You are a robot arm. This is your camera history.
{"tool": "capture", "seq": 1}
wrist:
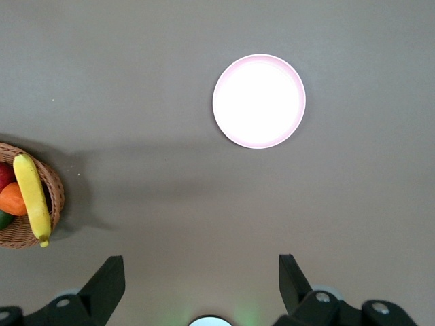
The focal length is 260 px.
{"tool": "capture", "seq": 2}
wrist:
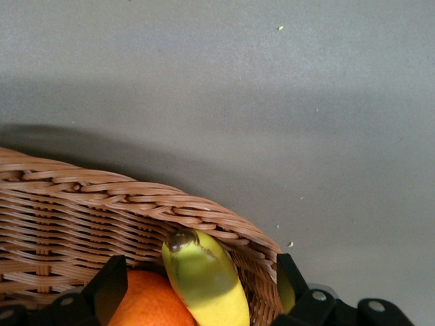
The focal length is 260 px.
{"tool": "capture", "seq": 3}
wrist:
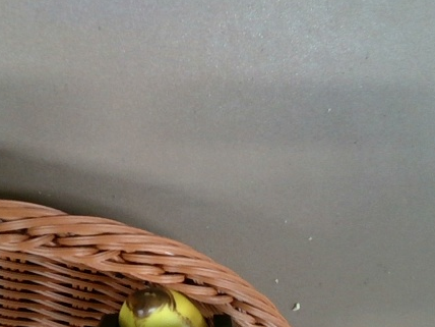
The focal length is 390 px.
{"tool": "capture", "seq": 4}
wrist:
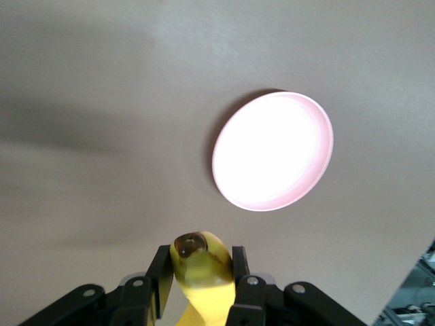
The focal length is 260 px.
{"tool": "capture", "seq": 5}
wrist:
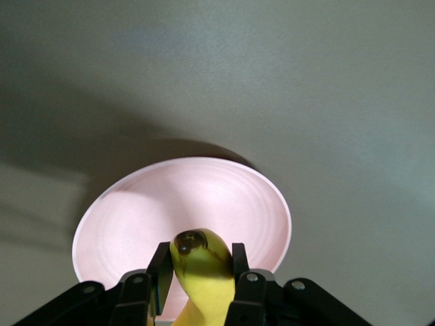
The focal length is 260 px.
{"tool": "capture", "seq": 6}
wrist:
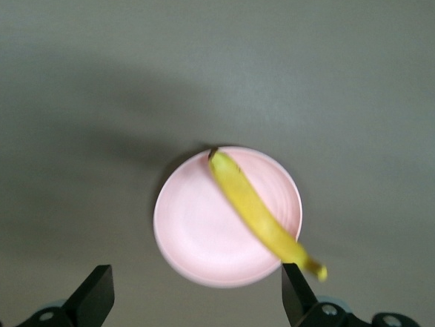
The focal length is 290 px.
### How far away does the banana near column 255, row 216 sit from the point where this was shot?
Approximately 37.2 cm.

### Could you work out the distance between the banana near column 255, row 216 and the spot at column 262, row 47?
Approximately 21.4 cm.

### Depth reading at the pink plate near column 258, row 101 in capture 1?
Approximately 57.2 cm.

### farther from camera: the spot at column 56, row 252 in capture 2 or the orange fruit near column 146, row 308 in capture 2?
The spot at column 56, row 252 in capture 2.

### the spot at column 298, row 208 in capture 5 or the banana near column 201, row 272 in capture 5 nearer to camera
The banana near column 201, row 272 in capture 5.

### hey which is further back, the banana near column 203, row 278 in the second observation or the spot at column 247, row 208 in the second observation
The spot at column 247, row 208 in the second observation.

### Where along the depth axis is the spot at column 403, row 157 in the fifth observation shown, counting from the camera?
Approximately 27.3 cm.

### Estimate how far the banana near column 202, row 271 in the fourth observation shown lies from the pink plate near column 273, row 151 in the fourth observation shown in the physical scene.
Approximately 29.6 cm.

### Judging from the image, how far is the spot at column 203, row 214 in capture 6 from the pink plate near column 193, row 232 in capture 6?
Approximately 2.8 cm.

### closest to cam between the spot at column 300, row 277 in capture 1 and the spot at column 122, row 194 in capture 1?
The spot at column 300, row 277 in capture 1.

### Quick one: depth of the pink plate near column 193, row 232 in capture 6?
Approximately 39.8 cm.

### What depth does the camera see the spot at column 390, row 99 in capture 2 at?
Approximately 21.2 cm.

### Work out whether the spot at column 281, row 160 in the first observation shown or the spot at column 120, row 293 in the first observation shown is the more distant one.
The spot at column 281, row 160 in the first observation shown.

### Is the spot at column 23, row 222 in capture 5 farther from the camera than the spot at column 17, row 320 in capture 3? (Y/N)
Y.

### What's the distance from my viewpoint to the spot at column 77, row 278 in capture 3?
Approximately 18.3 cm.

